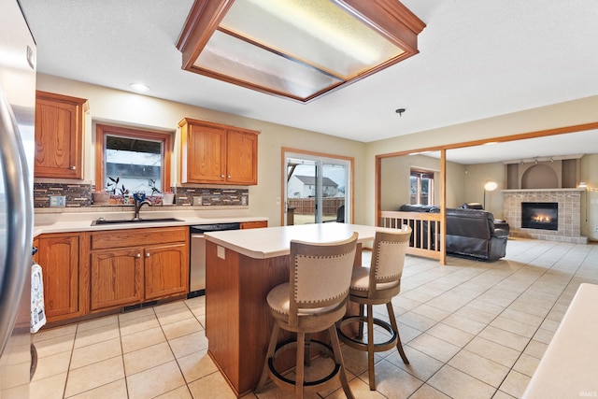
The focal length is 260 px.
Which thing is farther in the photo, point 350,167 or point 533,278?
point 350,167

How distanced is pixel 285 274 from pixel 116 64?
2542 mm

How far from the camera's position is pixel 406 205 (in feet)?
20.0

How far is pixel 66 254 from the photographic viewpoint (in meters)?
2.34

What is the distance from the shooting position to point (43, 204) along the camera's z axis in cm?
267

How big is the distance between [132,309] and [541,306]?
440 centimetres

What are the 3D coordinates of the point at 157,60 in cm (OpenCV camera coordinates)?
(-132, -130, 243)

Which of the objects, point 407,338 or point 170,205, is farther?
point 170,205

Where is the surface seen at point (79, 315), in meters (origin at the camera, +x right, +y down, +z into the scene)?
(-2.02, 1.07, 2.41)

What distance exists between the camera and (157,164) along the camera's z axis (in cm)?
355

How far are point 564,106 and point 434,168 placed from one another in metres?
3.83

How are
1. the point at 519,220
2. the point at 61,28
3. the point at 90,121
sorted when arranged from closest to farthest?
the point at 61,28 → the point at 90,121 → the point at 519,220

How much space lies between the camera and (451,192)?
352 inches

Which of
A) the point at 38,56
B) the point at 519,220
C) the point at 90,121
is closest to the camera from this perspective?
the point at 38,56

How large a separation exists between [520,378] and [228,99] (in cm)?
380

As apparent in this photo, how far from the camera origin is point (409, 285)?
3.51 meters

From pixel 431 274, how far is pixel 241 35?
401cm

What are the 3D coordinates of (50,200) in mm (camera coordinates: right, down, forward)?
(-2577, 10, 2715)

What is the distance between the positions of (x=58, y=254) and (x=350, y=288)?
2538 mm

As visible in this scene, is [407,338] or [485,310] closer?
[407,338]

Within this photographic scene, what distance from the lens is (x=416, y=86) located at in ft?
9.61

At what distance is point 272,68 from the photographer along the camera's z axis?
230cm

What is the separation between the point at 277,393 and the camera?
5.15 ft
